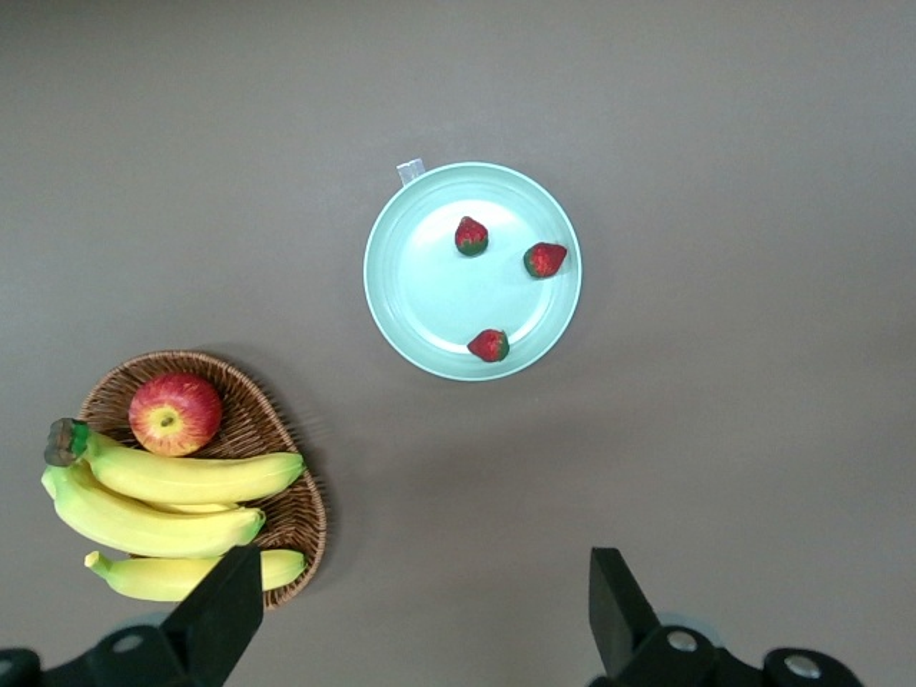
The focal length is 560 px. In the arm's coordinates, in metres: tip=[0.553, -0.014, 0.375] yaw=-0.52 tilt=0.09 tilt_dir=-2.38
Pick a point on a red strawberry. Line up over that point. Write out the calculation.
Red strawberry: at (491, 344)
Where the gripper would land: (461, 345)
Error right in the picture ≈ 0.028 m
Error up in the picture ≈ 0.004 m
Picture right, in the arm's axes = (cos(yaw), sin(yaw)) = (cos(-0.52), sin(-0.52)) = (0.868, -0.497)
Picture up, in the arm's axes = (-sin(yaw), cos(yaw)) = (0.497, 0.868)
Move = error right × picture right + error up × picture up = 0.028 × (0.868, -0.497) + 0.004 × (0.497, 0.868) = (0.026, -0.010) m
New position = tip + move = (0.553, -0.014) + (0.026, -0.010) = (0.579, -0.024) m
Length of the move = √(0.026² + (-0.010)²) = 0.028 m
Lined up to begin with (within 0.02 m)? 0.028 ≥ 0.02, so no
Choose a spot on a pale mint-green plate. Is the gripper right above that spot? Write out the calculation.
Pale mint-green plate: at (434, 296)
Where the gripper would land: (461, 345)
Error right in the picture ≈ -0.025 m
Error up in the picture ≈ 0.046 m
Picture right, in the arm's axes = (cos(yaw), sin(yaw)) = (cos(-0.52), sin(-0.52)) = (0.868, -0.497)
Picture up, in the arm's axes = (-sin(yaw), cos(yaw)) = (0.497, 0.868)
Move = error right × picture right + error up × picture up = -0.025 × (0.868, -0.497) + 0.046 × (0.497, 0.868) = (0.001, 0.052) m
New position = tip + move = (0.553, -0.014) + (0.001, 0.052) = (0.554, 0.038) m
Length of the move = √(0.001² + 0.052²) = 0.052 m
Lined up (within 0.02 m)? 0.052 ≥ 0.02, so no
